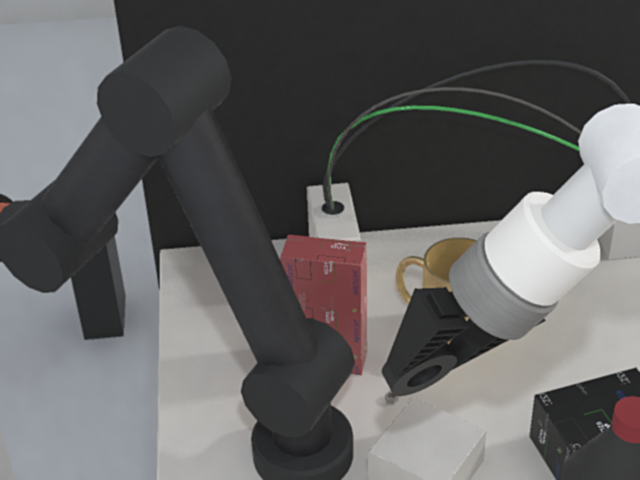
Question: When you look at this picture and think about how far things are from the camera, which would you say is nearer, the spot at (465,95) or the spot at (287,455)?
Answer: The spot at (287,455) is closer to the camera.

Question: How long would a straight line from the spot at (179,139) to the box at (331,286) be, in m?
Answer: It's about 0.306 meters.

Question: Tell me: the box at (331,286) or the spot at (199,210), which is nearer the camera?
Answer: The spot at (199,210) is nearer the lens.

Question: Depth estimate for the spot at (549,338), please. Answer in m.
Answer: It's about 1.321 meters away.

